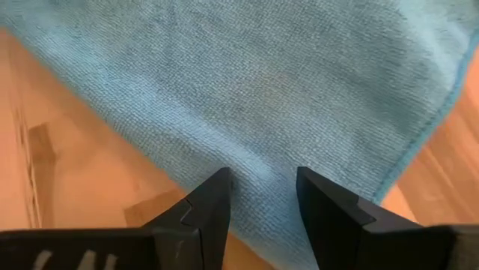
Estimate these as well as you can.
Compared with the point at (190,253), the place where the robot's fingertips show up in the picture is higher.
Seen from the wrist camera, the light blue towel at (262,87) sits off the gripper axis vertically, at 3.4 cm up.
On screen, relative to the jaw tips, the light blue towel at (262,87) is higher.
